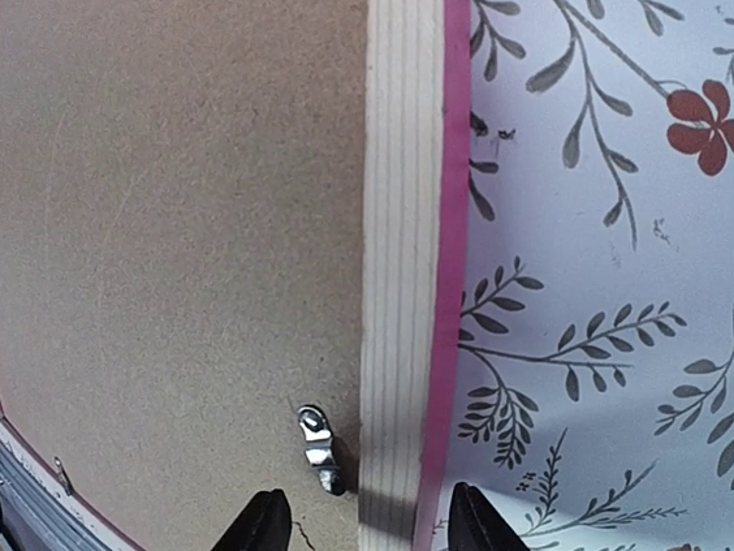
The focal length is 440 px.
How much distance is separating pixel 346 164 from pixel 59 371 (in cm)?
18.0

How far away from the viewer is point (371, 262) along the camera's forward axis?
85mm

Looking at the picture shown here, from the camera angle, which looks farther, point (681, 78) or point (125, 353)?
point (125, 353)

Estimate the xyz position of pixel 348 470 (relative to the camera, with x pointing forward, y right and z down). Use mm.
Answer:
(109, -5, 51)

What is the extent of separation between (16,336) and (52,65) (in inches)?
6.01

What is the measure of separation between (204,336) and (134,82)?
0.08 m

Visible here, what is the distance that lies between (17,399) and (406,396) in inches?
10.98

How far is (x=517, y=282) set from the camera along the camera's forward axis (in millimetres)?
87

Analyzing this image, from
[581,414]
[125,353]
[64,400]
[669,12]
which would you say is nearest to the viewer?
[669,12]

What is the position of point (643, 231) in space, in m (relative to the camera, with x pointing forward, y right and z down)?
(0.074, 0.053, -0.009)

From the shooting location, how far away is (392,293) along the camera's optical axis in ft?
0.28

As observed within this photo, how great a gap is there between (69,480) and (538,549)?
0.26m

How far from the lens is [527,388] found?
9.0 centimetres

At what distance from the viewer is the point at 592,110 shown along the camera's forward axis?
0.07 metres

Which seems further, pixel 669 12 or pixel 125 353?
pixel 125 353

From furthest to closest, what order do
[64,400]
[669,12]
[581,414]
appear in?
[64,400]
[581,414]
[669,12]

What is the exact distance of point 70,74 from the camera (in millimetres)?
129

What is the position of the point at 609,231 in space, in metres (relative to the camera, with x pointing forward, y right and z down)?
(0.077, 0.047, -0.009)

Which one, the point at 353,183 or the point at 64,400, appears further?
the point at 64,400

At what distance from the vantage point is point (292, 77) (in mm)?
93

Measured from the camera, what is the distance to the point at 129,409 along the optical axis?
15.0 centimetres

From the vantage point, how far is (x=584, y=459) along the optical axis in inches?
3.43

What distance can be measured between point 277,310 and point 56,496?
1.015 ft
